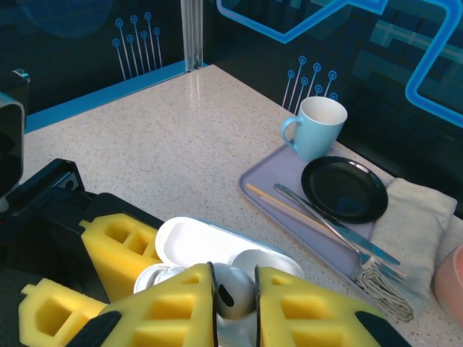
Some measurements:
[request] To place the blue mug seen at [330, 116] at the grey napkin seen at [409, 231], which direction across the image would it travel, left or right?
[reply] Right
[request] The blue mug seen at [330, 116] remains still. In the picture, must the grey napkin seen at [409, 231] travel down or up to get to it?
[reply] Up
[request] Is the blue mug seen at [330, 116] located up or down from the black plate seen at [341, 187], as seen in the picture?
[reply] Up
